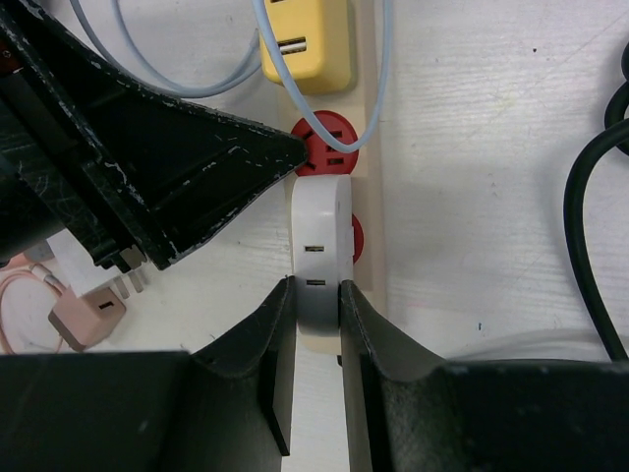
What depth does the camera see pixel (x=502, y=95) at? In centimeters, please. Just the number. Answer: 18.3
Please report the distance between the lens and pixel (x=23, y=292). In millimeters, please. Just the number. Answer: 343
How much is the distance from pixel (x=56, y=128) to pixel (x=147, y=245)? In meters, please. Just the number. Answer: 0.049
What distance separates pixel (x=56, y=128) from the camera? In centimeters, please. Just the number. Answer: 12.7
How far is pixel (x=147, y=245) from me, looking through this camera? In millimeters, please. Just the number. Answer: 147
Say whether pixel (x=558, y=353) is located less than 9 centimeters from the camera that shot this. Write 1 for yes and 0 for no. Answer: 0
